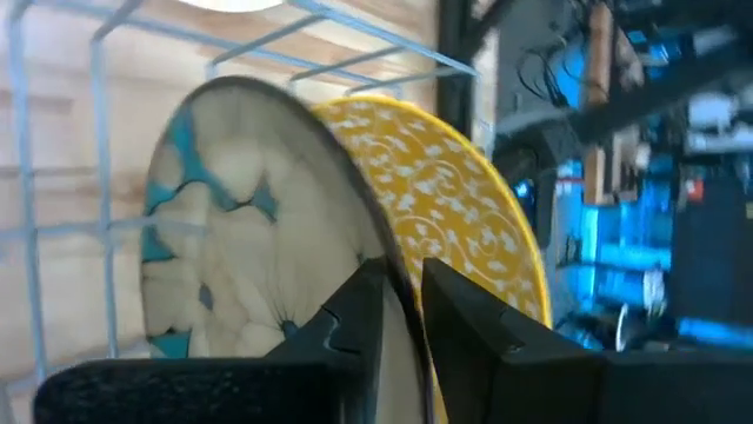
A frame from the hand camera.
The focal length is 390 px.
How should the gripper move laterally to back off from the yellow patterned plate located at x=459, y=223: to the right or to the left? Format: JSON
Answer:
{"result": "left"}
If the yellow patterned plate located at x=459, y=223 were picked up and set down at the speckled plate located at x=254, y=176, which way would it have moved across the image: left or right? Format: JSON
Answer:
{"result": "left"}
